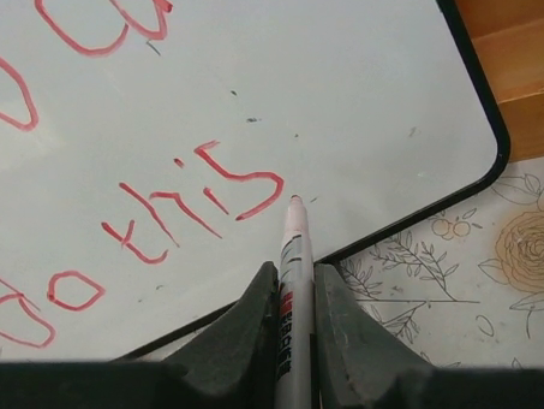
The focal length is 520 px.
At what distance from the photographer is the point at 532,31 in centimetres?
27.8

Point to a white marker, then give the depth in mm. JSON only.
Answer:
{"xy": [293, 280], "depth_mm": 136}

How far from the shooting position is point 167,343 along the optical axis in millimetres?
280

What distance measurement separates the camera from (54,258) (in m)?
0.266

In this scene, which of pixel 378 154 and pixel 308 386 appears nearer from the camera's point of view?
pixel 308 386

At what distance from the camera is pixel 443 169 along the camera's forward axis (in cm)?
22.2

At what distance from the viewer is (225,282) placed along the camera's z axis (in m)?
0.258

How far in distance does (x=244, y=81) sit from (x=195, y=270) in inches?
3.77

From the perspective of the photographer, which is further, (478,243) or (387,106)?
(478,243)

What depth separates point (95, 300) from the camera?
27.3cm

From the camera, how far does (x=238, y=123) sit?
0.226 m

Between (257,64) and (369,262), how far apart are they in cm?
11.5

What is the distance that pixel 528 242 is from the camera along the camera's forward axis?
230mm

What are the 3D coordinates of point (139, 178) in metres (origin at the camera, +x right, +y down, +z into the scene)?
(-0.060, -0.012, 0.243)

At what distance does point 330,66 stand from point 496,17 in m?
0.131

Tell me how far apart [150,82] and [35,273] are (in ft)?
0.396

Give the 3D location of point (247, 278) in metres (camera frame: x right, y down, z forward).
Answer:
(-0.011, 0.036, 0.255)

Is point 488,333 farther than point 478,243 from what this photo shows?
No
